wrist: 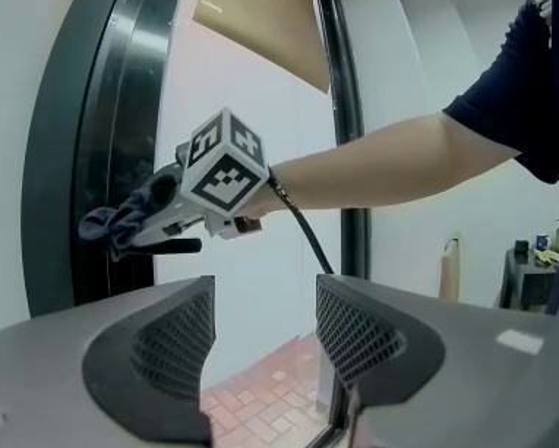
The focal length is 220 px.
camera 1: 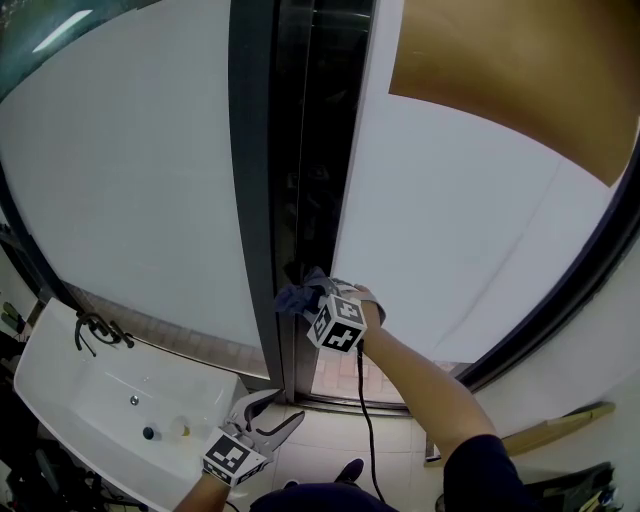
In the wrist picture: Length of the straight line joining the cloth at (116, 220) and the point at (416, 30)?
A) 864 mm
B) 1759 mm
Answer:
B
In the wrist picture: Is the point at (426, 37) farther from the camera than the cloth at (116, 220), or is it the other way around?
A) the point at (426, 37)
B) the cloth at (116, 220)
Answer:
A
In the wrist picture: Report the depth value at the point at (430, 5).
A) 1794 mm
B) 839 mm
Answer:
B
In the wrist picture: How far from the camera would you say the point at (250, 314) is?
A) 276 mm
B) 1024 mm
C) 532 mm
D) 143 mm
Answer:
C
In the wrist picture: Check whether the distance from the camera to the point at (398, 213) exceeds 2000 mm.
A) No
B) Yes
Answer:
A
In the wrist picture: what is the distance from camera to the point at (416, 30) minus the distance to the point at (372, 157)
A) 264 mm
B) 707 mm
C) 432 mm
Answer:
B
